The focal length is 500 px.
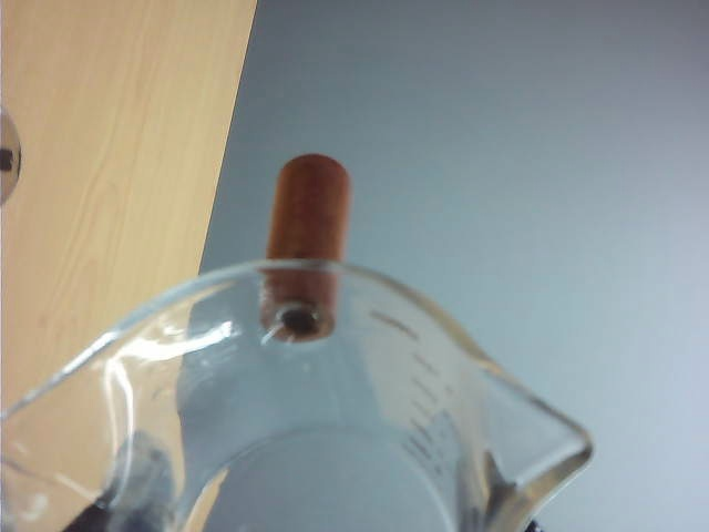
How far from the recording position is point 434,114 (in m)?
0.80

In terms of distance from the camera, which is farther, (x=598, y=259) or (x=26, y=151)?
(x=598, y=259)

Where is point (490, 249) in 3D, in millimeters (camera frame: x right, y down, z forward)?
(206, -23, 801)

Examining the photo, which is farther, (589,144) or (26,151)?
(589,144)

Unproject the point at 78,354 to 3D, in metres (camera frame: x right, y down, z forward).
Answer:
(-0.234, 0.074, 0.419)

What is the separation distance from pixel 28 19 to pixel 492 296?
67.3 cm

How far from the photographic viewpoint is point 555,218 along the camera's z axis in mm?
798

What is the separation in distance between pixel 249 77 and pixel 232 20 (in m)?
0.16

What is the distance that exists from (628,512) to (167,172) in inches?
33.29

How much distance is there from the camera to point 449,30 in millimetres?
795

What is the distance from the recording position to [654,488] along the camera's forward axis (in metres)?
0.80

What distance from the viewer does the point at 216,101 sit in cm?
60.9

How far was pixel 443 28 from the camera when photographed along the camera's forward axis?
0.80m

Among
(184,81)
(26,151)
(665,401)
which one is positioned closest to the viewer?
(26,151)

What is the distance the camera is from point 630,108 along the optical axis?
79.0 cm

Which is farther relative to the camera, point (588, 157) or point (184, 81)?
point (588, 157)

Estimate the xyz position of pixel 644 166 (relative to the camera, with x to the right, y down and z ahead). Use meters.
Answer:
(0.441, -0.152, 0.788)

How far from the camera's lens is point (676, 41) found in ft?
2.58

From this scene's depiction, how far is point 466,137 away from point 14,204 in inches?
24.79

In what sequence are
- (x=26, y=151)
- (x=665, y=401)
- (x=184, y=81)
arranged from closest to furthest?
(x=26, y=151)
(x=184, y=81)
(x=665, y=401)

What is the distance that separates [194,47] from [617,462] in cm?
84.3

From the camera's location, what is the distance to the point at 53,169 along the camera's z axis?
36.7 centimetres

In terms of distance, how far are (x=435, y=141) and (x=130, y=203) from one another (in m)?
0.49
